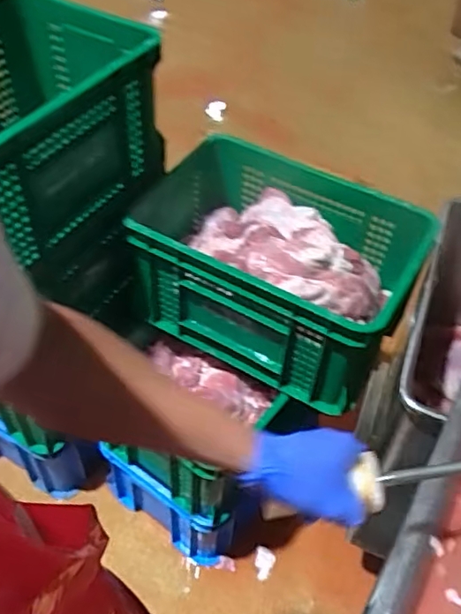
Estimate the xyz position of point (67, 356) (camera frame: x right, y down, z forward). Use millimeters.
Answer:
(-122, 37, 442)

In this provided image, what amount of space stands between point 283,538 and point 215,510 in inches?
12.06

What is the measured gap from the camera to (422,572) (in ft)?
2.006

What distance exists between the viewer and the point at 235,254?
1185 millimetres

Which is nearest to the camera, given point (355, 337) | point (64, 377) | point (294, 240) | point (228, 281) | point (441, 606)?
point (64, 377)

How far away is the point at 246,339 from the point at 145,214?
1.100 feet

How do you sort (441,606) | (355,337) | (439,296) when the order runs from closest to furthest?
(441,606) → (355,337) → (439,296)

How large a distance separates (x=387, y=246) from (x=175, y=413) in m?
0.874

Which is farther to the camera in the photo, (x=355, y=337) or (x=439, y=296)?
(x=439, y=296)

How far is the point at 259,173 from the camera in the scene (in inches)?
49.43

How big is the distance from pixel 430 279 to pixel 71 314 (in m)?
0.832

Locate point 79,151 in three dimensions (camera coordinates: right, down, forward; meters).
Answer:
(-0.251, -0.257, 0.995)

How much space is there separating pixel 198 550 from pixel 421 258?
34.19 inches

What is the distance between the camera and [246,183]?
50.26 inches

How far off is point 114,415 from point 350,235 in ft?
2.992

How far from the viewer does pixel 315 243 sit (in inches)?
45.74

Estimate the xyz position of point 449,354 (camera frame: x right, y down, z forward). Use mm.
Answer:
(523, 113, 1425)

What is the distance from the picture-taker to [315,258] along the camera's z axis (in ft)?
3.696

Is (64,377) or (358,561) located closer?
(64,377)

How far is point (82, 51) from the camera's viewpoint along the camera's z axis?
3.772 feet

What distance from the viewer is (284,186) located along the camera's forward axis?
4.138 ft

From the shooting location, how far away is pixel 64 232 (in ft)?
3.452

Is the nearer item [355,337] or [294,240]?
[355,337]
